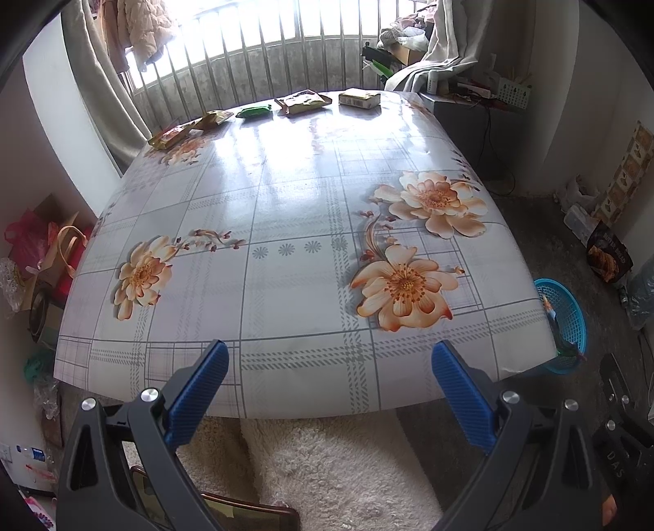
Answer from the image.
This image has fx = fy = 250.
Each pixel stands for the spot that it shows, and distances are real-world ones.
The spot at (203, 321) and the spot at (219, 296) are 2.7 centimetres apart.
Straight-line distance, the spot at (220, 101) to the spot at (148, 237): 209.5 centimetres.
Measured point to point, the spot at (269, 333) and the spot at (283, 88) are 220.3 centimetres apart.
The estimated depth of the spot at (219, 296) from the camera is 21.3 centimetres.
